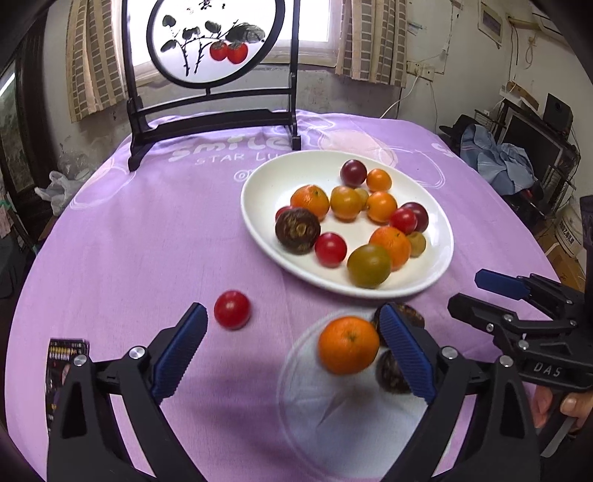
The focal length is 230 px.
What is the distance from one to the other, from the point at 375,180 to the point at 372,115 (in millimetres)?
966

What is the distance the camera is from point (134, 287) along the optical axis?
0.193 metres

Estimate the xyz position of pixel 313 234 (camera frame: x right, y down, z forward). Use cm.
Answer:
(1.9, -0.9, 20.9)

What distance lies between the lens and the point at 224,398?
0.137m

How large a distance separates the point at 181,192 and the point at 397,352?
1.058 ft

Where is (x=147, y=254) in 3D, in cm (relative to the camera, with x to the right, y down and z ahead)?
(-16.6, 1.2, 22.2)

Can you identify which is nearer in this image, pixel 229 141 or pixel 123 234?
pixel 123 234

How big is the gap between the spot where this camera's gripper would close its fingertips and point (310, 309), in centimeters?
6.7

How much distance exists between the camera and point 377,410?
0.433ft

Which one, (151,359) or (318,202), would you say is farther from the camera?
(318,202)

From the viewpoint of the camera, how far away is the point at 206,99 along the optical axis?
1.194ft

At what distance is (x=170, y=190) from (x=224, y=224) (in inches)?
4.96

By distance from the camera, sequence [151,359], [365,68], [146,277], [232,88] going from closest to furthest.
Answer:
[151,359] < [146,277] < [365,68] < [232,88]

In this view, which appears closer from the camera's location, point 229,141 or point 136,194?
point 136,194

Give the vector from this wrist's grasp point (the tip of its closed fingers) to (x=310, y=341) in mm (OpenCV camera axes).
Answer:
(15, 44, 43)

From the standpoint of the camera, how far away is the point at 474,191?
34.5 centimetres

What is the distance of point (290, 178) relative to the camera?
308 millimetres

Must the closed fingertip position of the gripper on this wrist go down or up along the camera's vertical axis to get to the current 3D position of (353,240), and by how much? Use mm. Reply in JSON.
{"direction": "up", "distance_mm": 39}

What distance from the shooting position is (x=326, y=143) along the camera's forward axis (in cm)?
41.9

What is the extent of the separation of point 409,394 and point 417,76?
4.411 ft

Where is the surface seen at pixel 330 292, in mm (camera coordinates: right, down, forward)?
(34, 44, 204)

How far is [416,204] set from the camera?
239 mm

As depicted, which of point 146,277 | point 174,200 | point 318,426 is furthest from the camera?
point 174,200

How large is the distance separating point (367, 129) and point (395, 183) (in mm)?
244

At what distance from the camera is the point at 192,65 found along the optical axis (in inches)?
12.34

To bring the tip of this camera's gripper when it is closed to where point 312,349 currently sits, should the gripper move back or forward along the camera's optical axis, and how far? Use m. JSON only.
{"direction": "forward", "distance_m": 0.038}

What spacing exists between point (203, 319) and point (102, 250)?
0.227 meters
